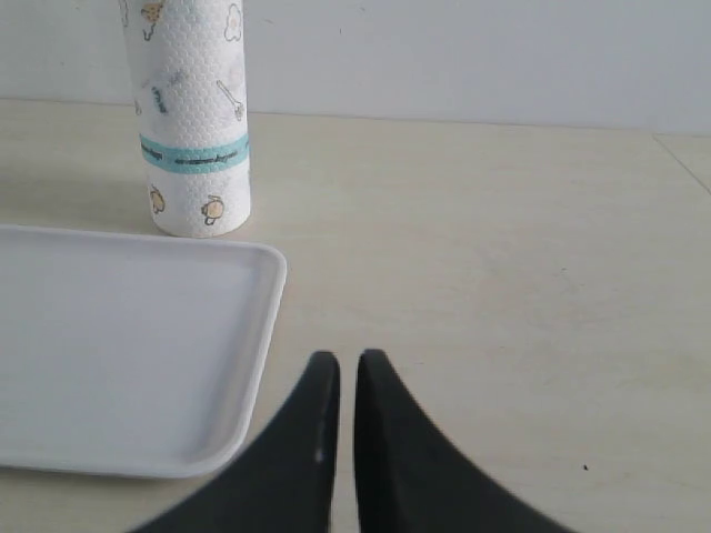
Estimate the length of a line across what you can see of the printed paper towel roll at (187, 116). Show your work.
Physical size: about 7.6 cm
Edges: (139, 119), (246, 114)
Size in the image = sqrt((246 - 139)^2 + (119 - 114)^2) = 107 px
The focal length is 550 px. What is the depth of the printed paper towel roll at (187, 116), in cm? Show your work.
Depth = focal length * physical size / size in the image = 550 * 7.6 / 107 = 39.1 cm
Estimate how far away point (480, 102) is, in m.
0.650
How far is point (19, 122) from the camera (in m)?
0.617
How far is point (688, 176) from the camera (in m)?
0.579
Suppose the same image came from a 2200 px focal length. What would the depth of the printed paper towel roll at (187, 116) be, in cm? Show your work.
Depth = focal length * physical size / size in the image = 2200 * 7.6 / 107 = 156.3 cm
